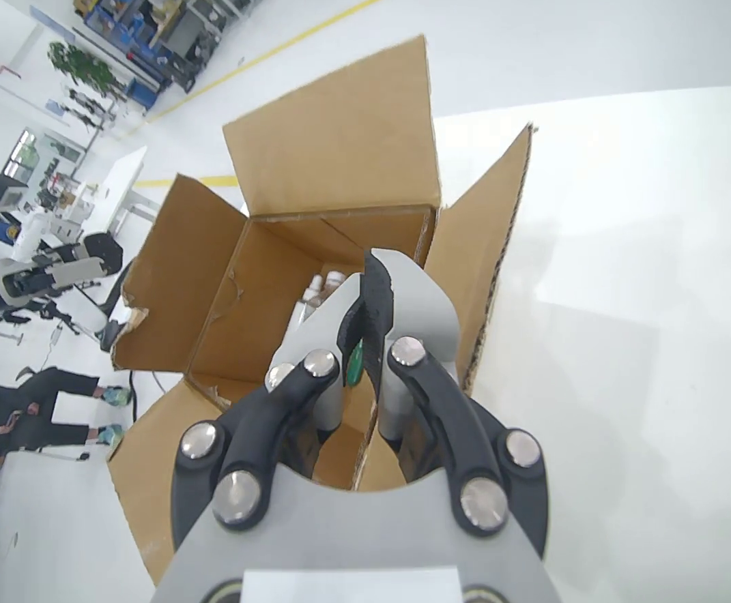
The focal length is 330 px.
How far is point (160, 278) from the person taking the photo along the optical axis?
36.5 cm

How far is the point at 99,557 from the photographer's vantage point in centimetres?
186.5

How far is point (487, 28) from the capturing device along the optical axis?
4.542 ft

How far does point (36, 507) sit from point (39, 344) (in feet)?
5.531

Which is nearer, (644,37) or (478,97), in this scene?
(644,37)

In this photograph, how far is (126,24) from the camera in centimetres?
376.3

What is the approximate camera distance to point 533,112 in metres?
0.402

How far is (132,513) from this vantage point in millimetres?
294

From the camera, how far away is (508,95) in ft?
3.994

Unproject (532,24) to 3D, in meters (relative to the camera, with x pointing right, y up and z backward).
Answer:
(0.719, 1.198, -1.244)

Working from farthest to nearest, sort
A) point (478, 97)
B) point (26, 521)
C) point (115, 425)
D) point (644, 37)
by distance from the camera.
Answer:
point (26, 521)
point (115, 425)
point (478, 97)
point (644, 37)

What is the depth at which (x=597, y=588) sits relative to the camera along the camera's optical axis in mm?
250

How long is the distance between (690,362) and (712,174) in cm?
17.8

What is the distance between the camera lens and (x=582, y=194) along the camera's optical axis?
33.9 centimetres

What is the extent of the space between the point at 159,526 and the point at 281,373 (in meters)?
0.290

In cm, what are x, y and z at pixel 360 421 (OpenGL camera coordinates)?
(-1.0, -15.3, -42.8)

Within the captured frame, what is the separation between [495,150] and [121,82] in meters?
6.548

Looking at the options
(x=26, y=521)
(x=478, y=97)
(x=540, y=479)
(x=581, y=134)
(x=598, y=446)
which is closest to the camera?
(x=540, y=479)

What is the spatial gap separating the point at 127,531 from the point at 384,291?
248.2 centimetres

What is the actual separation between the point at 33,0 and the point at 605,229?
6.552 m

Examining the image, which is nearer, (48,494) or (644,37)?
(644,37)

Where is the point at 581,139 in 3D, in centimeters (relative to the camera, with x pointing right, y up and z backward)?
(25.2, 18.9, -35.4)

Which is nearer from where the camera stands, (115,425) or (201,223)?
(201,223)
